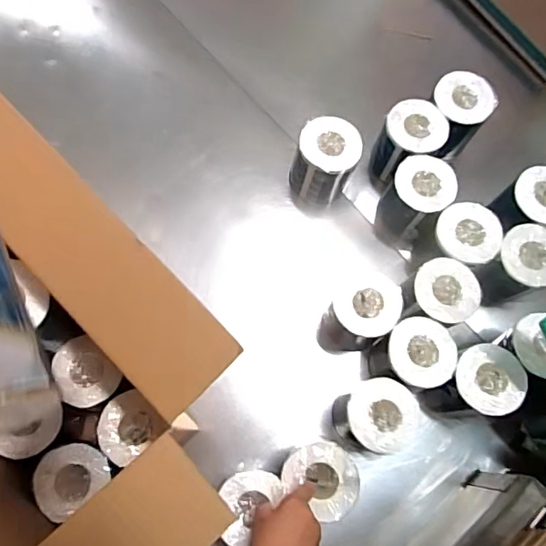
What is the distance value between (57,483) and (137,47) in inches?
30.80

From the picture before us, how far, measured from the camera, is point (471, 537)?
566 millimetres

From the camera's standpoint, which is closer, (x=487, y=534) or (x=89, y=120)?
(x=487, y=534)

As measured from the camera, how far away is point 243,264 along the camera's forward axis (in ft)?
2.738

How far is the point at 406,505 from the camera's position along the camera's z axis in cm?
71.4

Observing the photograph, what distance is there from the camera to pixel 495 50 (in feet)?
3.172

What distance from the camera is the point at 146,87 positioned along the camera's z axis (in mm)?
948

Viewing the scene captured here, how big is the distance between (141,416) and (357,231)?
446 mm

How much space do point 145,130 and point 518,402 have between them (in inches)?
29.71

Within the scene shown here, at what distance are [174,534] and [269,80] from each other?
0.770 meters

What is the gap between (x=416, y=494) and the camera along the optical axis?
2.372 feet

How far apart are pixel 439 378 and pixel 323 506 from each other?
22.1 cm

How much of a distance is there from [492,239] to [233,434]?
1.546 ft

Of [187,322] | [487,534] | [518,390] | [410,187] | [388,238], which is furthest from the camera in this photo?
[388,238]

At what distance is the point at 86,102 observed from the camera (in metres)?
0.946

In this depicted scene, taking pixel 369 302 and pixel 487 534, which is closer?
pixel 487 534

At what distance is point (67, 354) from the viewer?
2.107 feet

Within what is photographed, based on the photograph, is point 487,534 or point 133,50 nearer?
point 487,534

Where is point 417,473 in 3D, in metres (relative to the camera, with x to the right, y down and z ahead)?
(0.218, 0.301, 0.742)

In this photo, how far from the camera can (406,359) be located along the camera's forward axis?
0.662 metres

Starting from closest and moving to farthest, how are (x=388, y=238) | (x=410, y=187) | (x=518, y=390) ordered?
(x=518, y=390) < (x=410, y=187) < (x=388, y=238)

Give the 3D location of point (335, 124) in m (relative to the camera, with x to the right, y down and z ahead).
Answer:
(0.094, -0.224, 0.766)

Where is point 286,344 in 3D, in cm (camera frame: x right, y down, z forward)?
(2.2, 11.5, 80.2)
